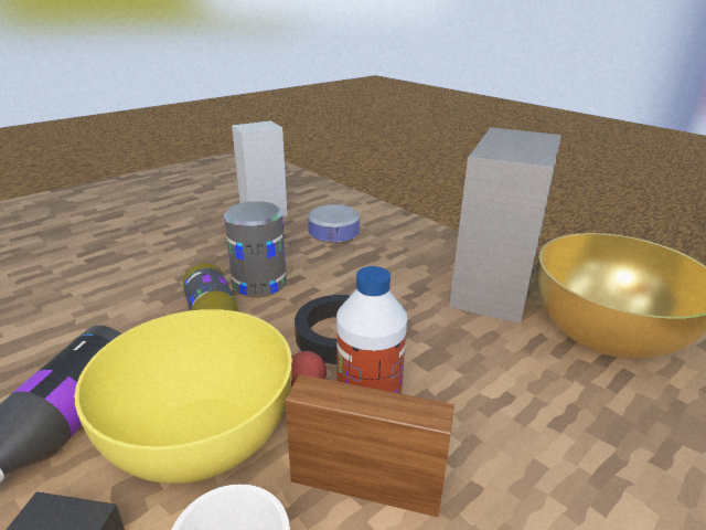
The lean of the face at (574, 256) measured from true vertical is 13°.
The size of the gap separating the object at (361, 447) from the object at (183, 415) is 0.9 cm.
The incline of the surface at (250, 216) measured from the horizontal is 1°.
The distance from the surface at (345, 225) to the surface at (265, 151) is 18.4 cm.
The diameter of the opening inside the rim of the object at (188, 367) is 16.6 cm.
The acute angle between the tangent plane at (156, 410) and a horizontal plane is 40°.
